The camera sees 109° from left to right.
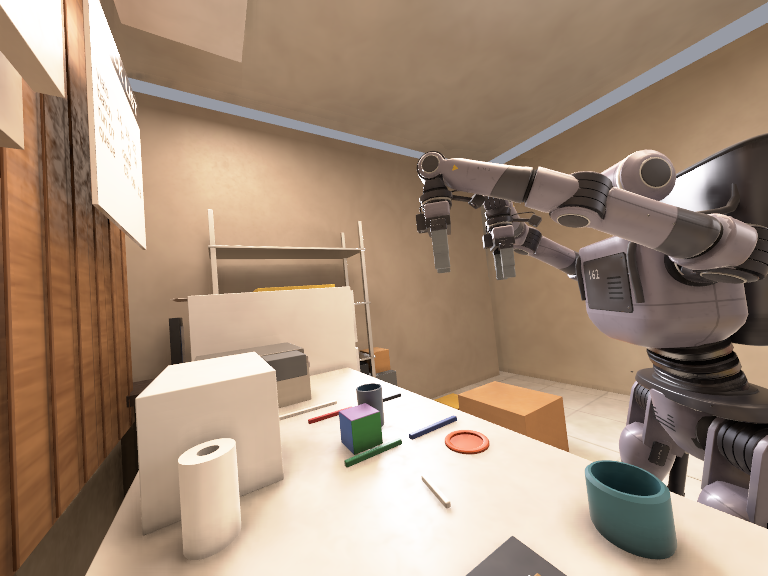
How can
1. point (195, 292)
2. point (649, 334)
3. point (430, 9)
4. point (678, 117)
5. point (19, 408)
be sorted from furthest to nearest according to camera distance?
point (678, 117), point (195, 292), point (430, 9), point (19, 408), point (649, 334)

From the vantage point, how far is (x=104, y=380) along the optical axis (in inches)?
48.38

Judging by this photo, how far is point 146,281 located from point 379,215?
2.08 meters

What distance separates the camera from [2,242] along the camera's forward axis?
0.69 m

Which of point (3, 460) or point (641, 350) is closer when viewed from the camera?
point (3, 460)

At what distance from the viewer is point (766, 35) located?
1.95 m

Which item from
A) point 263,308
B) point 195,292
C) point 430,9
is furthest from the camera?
point 195,292

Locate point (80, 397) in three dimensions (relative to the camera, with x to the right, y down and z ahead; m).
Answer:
(-1.088, 0.393, 0.991)

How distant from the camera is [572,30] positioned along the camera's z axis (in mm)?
1995

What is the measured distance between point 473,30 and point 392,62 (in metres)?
0.59

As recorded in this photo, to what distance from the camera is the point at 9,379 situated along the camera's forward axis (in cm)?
65.8

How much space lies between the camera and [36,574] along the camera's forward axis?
95.5cm

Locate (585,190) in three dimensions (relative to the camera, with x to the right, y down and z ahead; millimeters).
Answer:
(353, -171, 484)

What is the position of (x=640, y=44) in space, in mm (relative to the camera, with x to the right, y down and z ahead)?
(2015, -1913, 2171)

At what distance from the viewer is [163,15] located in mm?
1524

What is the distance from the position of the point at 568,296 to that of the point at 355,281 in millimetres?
2417

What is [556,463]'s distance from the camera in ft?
1.58

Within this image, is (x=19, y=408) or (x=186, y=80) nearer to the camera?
(x=19, y=408)

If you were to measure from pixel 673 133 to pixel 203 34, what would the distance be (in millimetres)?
3629

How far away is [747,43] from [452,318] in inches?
124.15

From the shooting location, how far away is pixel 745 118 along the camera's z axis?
2.05 m

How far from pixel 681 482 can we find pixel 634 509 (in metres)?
0.87

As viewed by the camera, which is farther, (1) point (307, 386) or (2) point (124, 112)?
(2) point (124, 112)
